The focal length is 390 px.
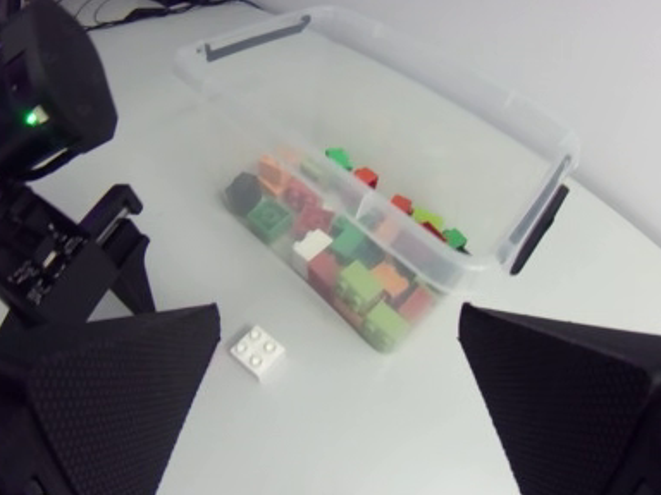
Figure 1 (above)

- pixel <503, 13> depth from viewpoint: 44.0 cm
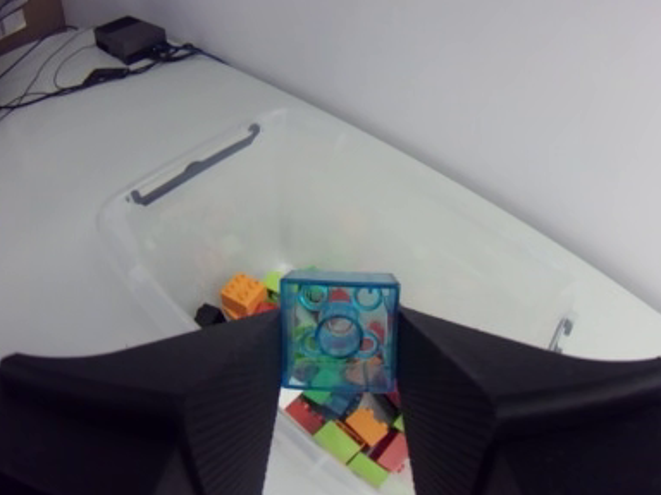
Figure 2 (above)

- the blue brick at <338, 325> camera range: 10.2 cm
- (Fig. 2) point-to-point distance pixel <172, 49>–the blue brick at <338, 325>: 88.9 cm
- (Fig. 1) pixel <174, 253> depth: 36.4 cm
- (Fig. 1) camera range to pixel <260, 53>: 32.8 cm
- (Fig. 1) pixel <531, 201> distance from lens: 20.1 cm
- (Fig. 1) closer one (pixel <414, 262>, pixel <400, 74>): pixel <414, 262>
